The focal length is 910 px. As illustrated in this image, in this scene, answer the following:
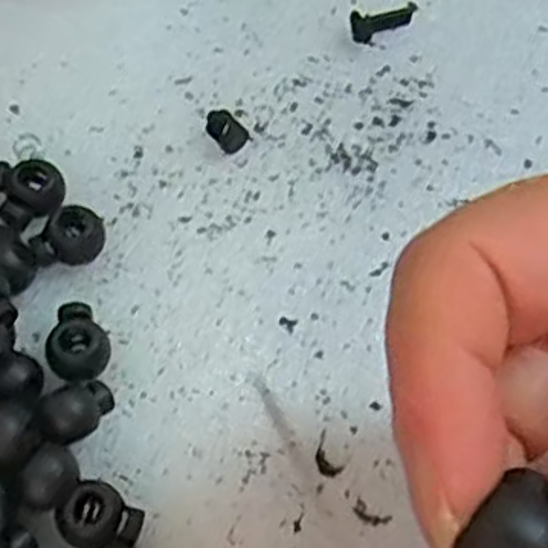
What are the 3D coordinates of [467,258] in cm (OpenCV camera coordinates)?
(2.8, -0.2, 13.3)

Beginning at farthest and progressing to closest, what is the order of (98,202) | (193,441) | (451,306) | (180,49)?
(180,49), (98,202), (193,441), (451,306)

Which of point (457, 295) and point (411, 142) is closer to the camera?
point (457, 295)

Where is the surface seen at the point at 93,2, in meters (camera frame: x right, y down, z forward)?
(-0.056, -0.084, 0.285)

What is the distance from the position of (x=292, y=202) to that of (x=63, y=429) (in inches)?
3.60

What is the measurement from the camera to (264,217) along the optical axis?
25.3 cm

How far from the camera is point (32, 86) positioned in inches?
10.64

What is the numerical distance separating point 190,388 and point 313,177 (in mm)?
72

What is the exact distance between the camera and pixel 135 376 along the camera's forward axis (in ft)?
0.750

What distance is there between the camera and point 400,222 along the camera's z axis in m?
0.256

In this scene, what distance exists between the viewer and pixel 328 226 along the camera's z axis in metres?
0.253

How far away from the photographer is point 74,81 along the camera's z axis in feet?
0.893

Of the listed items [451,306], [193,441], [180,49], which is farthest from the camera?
[180,49]

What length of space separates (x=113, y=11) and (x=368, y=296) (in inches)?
4.81

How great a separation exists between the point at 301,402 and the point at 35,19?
14.6 cm

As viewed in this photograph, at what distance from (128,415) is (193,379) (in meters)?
0.019

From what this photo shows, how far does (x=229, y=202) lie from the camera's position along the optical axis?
255 mm

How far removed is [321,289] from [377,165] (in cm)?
4.4

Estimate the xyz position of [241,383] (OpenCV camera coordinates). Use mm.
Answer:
(-8, 28, 231)

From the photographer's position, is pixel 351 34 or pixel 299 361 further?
pixel 351 34

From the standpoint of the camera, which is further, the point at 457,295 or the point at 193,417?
the point at 193,417

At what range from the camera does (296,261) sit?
248mm

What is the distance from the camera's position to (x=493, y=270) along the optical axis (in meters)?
0.134
